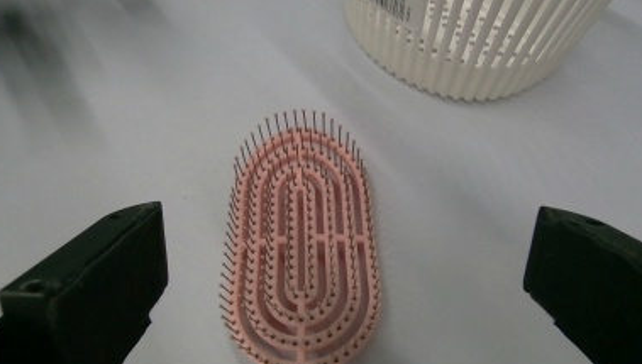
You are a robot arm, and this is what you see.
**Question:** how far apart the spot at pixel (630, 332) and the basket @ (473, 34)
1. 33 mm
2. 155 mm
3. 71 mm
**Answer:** 2

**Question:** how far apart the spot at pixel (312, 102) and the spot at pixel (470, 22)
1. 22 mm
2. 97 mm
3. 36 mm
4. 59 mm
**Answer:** 2

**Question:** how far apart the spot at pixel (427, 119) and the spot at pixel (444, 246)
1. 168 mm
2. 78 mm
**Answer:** 2

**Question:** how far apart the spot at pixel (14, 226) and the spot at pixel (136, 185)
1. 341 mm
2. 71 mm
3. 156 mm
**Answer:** 2

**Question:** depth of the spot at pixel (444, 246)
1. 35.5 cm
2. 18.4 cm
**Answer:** 2

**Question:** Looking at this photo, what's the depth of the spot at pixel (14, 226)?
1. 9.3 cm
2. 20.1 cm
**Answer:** 2

